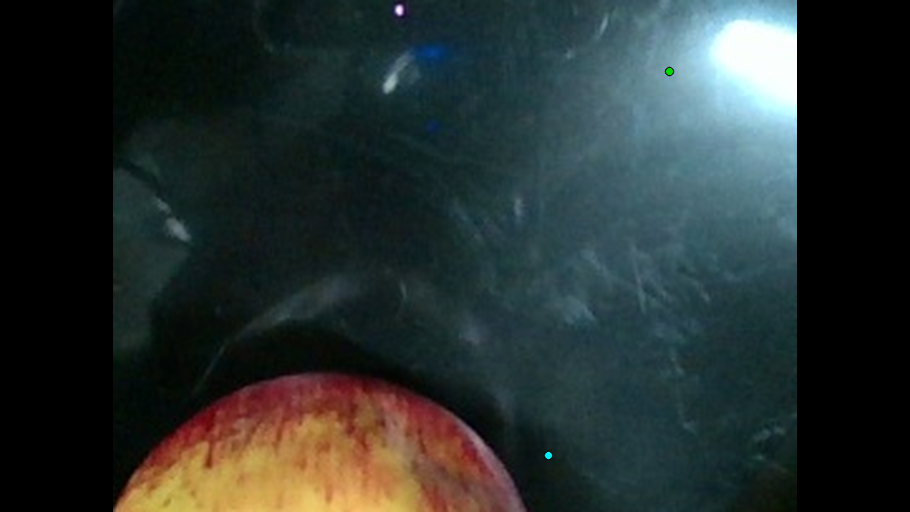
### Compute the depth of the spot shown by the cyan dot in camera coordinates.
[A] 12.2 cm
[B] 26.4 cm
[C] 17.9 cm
[C] 17.9 cm

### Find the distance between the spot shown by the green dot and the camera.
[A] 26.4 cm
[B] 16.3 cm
[B] 16.3 cm

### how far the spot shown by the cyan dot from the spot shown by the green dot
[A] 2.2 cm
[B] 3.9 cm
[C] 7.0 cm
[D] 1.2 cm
[C] 7.0 cm

